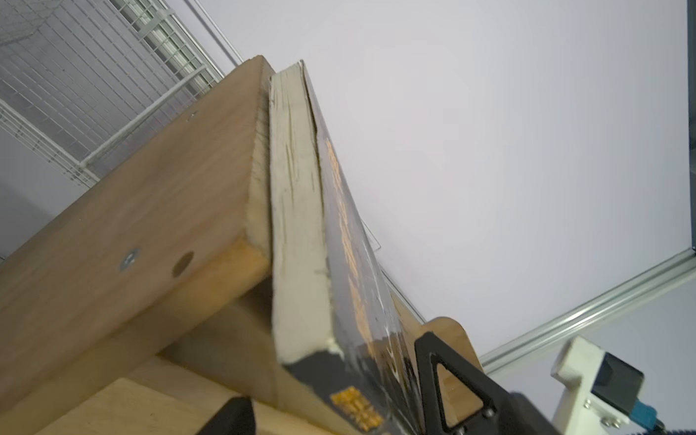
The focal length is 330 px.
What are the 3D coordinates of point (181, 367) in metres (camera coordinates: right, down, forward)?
(-0.056, 0.048, 0.116)

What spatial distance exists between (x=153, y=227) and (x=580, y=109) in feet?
1.82

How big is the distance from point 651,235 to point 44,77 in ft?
3.18

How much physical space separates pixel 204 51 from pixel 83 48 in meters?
0.13

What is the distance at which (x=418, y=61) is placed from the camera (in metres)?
0.42

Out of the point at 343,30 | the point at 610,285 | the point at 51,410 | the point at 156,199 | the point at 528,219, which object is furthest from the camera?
the point at 610,285

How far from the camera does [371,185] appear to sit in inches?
19.74

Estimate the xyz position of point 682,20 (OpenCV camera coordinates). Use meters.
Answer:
(0.449, -0.247, 0.423)

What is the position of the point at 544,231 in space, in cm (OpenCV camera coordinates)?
(35.6, 2.3, 57.9)

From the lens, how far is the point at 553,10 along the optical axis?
1.327 feet

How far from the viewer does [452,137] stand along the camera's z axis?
0.47m

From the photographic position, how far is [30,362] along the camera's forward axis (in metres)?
0.12

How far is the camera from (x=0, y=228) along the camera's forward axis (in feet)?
1.59

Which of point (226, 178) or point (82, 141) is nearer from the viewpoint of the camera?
point (226, 178)

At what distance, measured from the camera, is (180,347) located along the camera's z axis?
0.12 m

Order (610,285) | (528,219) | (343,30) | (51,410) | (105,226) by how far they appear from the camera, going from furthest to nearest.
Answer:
(610,285) > (528,219) > (343,30) > (105,226) > (51,410)

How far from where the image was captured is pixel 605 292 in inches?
26.67

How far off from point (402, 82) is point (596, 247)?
495 mm

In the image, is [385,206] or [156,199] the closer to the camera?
[156,199]

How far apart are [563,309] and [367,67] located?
635 mm

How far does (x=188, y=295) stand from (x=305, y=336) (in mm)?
41

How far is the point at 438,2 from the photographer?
1.283 feet

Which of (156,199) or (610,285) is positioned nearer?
(156,199)
